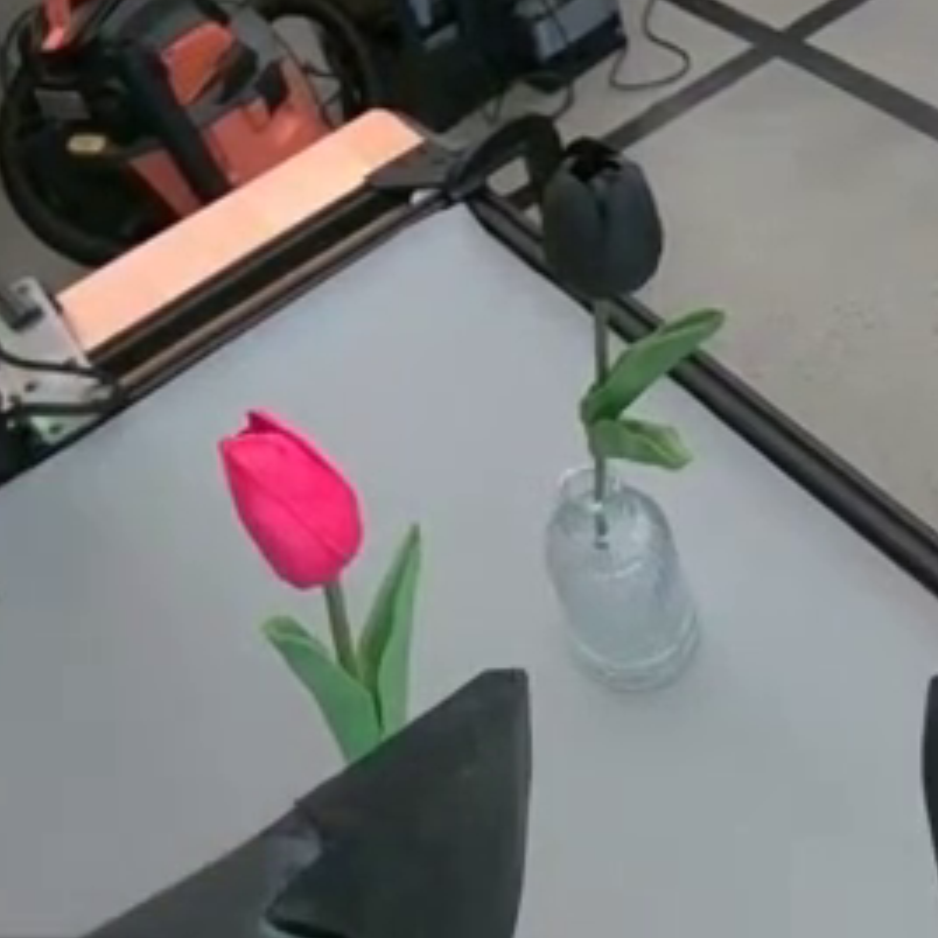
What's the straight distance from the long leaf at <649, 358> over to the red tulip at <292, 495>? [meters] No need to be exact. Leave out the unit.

0.14

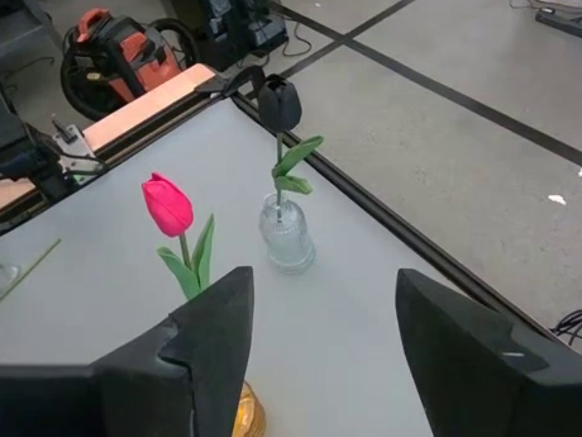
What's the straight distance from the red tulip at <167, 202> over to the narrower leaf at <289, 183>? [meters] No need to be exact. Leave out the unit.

0.15

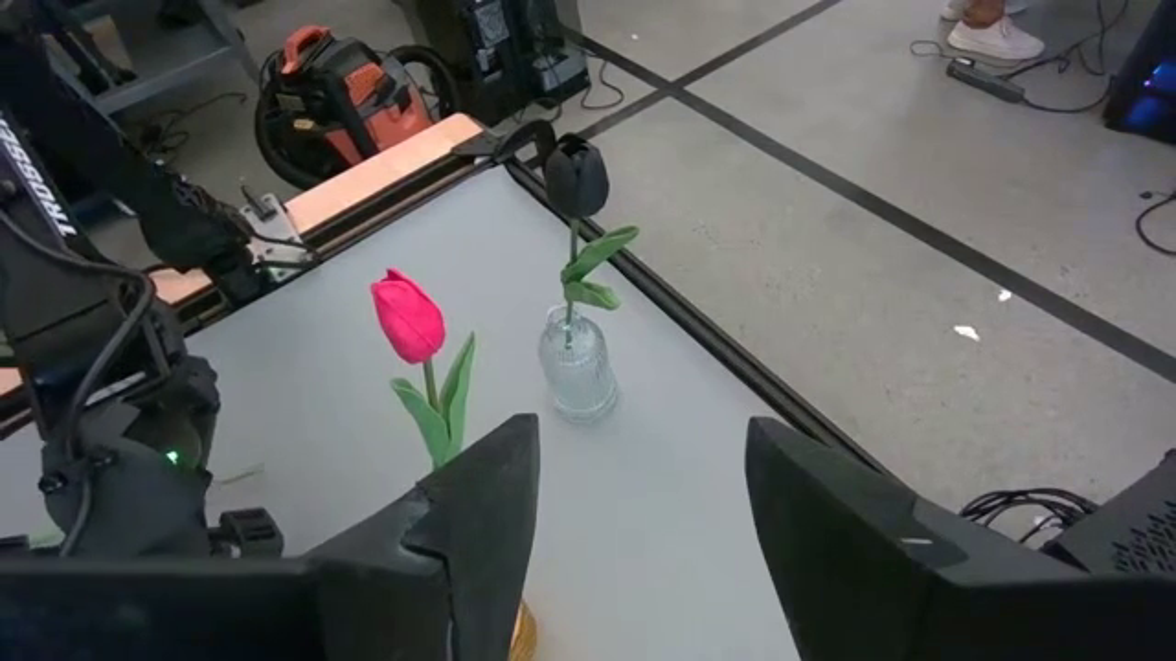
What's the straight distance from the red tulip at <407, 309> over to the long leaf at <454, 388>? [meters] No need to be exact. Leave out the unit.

0.05

